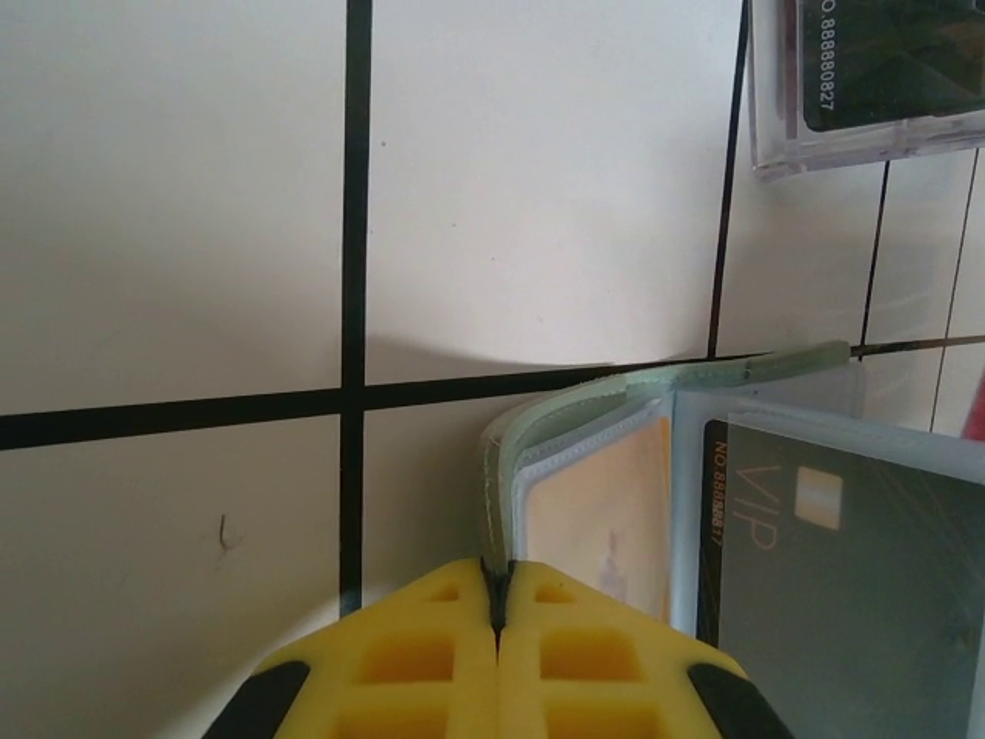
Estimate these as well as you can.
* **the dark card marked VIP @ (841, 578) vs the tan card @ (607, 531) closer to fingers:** tan card
